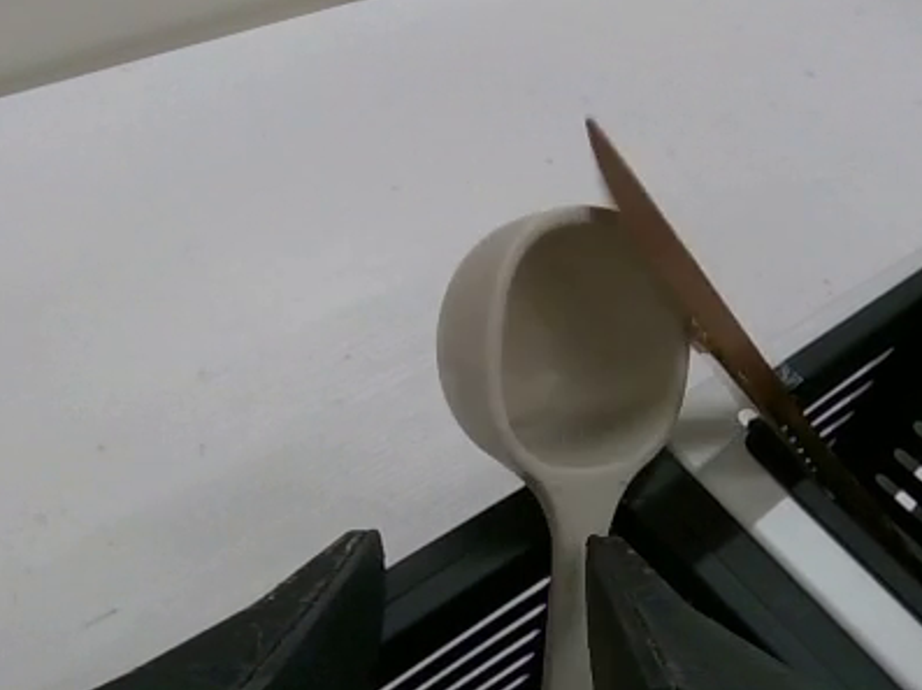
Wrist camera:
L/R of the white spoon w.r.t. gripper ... right
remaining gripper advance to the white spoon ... 3.5 cm
